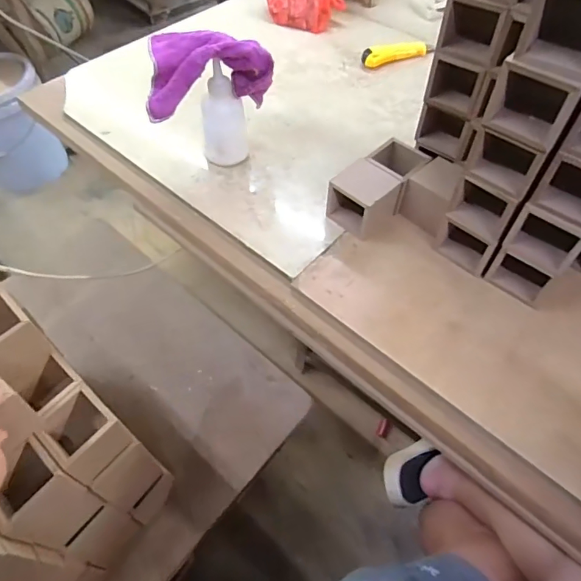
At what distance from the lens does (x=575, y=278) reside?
20.19 inches

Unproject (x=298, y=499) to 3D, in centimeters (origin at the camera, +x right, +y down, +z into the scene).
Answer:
(1.6, 45.8, 107.8)

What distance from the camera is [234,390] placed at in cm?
71.4

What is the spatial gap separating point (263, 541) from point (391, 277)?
2.424ft

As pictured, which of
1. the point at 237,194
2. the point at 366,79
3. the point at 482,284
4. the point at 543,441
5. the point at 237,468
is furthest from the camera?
the point at 366,79

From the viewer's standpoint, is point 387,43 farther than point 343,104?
Yes

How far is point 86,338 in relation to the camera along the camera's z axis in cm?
77.5

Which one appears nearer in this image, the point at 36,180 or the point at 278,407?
the point at 278,407

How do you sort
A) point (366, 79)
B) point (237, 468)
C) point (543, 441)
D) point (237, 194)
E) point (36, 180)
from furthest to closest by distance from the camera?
point (36, 180)
point (366, 79)
point (237, 468)
point (237, 194)
point (543, 441)

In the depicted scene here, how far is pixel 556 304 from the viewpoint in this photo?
498 mm

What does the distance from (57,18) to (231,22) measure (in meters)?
1.511

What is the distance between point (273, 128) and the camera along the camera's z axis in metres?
0.668

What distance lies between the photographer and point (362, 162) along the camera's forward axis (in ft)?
1.753

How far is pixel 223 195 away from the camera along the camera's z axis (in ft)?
1.922

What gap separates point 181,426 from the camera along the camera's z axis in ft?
2.251

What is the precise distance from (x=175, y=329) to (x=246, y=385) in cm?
17.9

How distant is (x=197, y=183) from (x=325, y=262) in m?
0.214

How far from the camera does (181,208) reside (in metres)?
0.584

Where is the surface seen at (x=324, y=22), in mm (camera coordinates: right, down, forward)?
(64, -516, 818)

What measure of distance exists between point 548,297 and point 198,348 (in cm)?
52.5

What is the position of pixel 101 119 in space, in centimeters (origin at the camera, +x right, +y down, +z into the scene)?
(-29.6, -26.8, 67.6)

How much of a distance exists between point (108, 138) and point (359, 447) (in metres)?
0.865
